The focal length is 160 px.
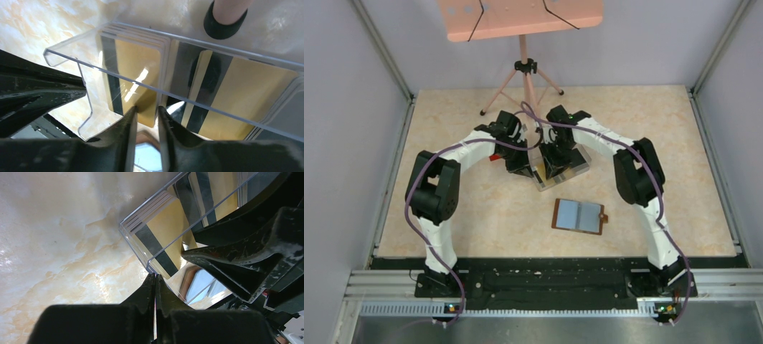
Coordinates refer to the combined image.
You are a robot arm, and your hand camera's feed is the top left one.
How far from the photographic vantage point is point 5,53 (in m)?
0.084

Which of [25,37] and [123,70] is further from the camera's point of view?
[25,37]

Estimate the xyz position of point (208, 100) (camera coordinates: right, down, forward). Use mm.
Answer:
(45, 10, 123)

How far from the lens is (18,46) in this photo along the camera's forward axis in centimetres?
22.2

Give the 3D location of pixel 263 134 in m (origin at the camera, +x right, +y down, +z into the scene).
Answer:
(0.075, 0.032, 0.102)

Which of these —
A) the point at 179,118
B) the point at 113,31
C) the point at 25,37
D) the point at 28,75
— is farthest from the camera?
the point at 25,37

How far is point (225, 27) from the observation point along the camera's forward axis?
0.246ft

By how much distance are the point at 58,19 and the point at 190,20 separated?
13.4 cm

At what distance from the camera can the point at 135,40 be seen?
107 mm

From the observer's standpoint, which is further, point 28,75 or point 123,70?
point 123,70

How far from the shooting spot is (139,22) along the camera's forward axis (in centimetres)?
12.1

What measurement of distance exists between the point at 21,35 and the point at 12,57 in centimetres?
15.9

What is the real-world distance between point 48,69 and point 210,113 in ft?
0.415

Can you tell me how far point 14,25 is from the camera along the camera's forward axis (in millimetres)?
195

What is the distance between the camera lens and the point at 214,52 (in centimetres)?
10.1

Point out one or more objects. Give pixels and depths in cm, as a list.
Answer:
- tan-yellow credit cards (138,68): 11.5 cm

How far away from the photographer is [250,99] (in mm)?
107

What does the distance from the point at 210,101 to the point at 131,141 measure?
0.073m
